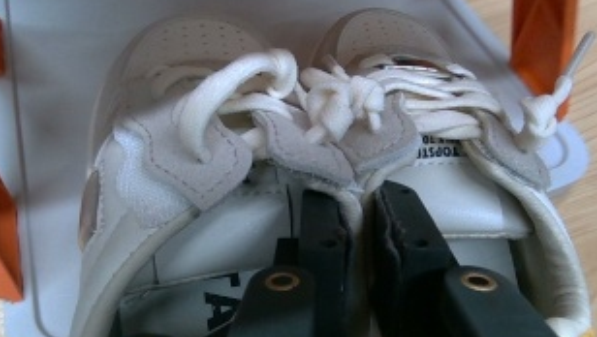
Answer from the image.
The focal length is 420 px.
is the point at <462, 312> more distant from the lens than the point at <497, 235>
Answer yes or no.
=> No.
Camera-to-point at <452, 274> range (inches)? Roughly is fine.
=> Approximately 3 inches.
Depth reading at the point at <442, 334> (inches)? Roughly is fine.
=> Approximately 3 inches.
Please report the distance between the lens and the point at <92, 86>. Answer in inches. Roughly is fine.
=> Approximately 8 inches.
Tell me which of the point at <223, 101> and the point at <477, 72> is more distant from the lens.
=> The point at <477, 72>.
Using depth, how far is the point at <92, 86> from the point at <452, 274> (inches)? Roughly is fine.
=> Approximately 7 inches.
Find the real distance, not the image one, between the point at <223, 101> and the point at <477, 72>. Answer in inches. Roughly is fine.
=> Approximately 7 inches.
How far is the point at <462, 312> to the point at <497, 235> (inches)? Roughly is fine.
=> Approximately 2 inches.
